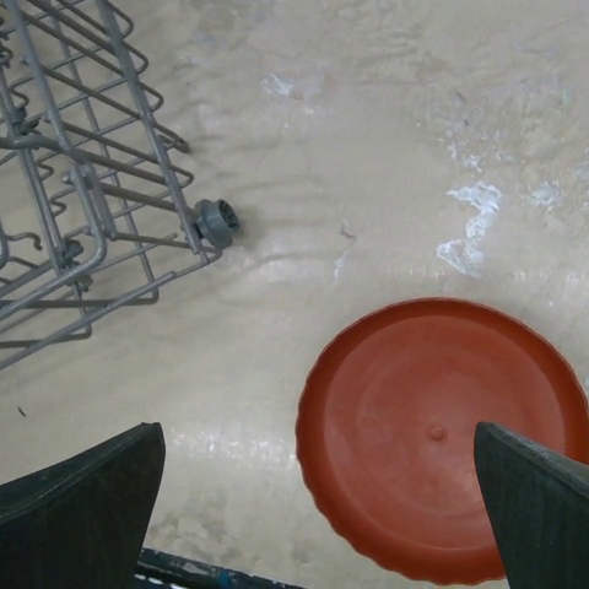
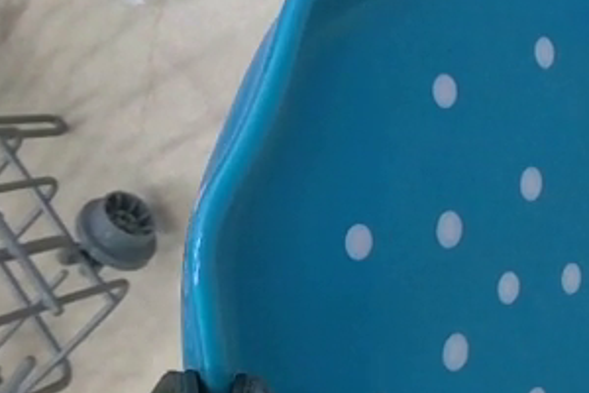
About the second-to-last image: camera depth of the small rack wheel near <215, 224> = 347 mm
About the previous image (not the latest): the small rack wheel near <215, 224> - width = 32 mm
